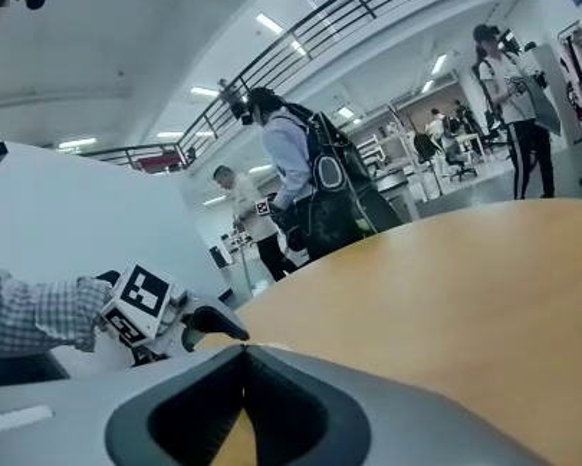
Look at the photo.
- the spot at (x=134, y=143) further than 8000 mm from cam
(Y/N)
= N
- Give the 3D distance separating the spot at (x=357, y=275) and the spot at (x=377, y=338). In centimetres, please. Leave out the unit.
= 21.8
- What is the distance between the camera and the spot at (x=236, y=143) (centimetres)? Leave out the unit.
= 375.1
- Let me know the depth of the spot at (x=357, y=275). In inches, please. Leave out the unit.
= 19.6
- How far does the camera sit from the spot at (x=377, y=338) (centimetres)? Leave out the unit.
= 28.9
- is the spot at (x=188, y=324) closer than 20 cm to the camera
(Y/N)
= N
